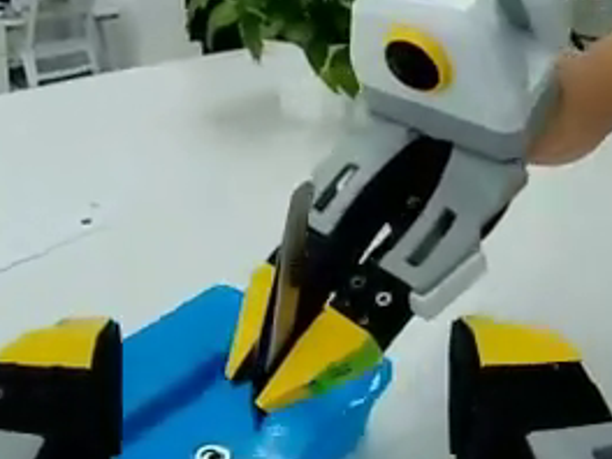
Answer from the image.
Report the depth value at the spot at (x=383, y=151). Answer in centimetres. The camera is 20.3 centimetres from the spot at (x=383, y=151).
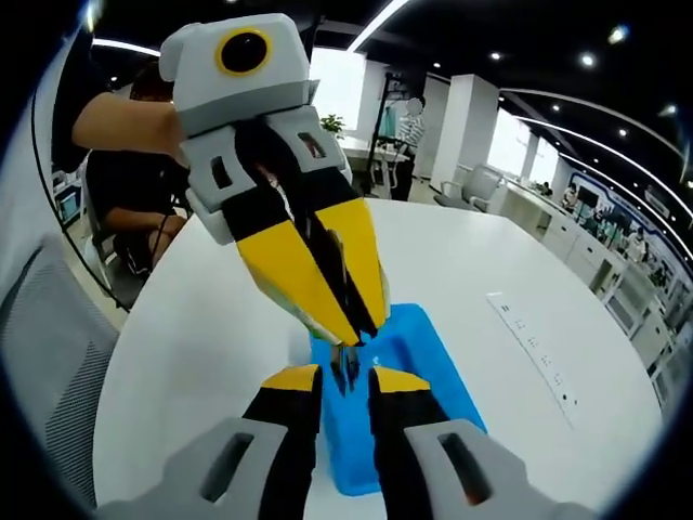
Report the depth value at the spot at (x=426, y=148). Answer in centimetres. The camera is 411.0 centimetres from the spot at (x=426, y=148).
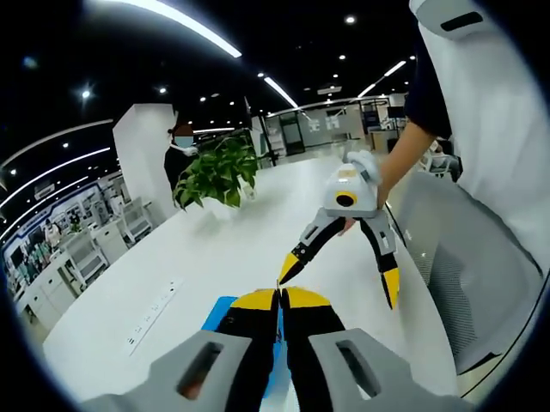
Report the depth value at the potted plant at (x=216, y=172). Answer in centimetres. The camera is 66.0 centimetres from the potted plant at (x=216, y=172).
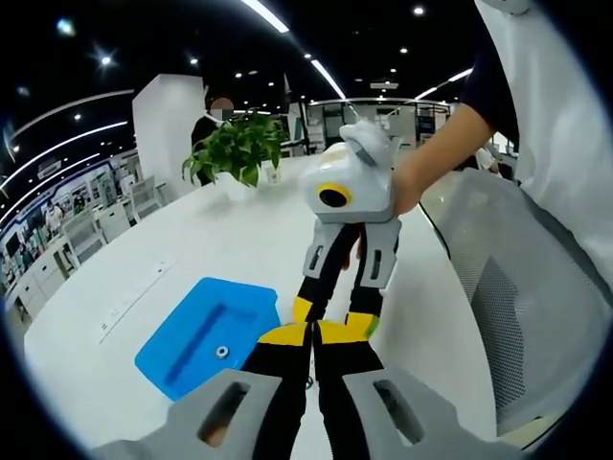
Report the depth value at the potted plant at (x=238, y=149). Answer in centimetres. The camera is 59.4 centimetres from the potted plant at (x=238, y=149).
